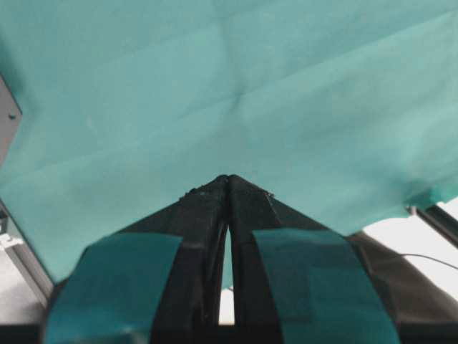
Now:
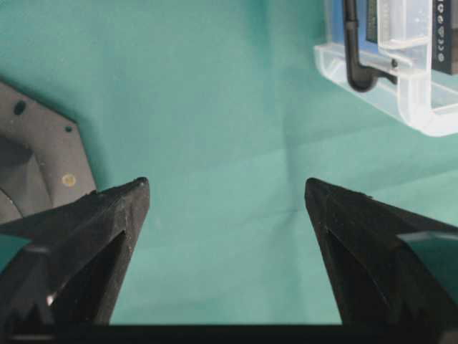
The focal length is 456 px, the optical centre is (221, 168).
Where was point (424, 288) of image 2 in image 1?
on the gripper
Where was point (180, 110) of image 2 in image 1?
out of view
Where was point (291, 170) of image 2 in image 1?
[228, 47]
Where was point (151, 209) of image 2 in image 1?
[79, 108]
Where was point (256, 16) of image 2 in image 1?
out of view
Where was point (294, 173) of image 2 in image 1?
[232, 50]
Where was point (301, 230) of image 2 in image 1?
[249, 115]
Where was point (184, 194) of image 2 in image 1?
[113, 87]
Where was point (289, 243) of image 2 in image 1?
[238, 130]
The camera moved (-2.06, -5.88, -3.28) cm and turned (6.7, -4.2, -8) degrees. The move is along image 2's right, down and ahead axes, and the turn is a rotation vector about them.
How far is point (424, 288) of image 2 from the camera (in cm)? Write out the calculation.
Same point in image 1: it moves with the camera, so can't triangulate
Depth by eye ≈ 8.7 cm
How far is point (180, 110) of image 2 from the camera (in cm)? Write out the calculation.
Same point in image 1: out of view, so can't triangulate
Depth by eye ≈ 40.4 cm
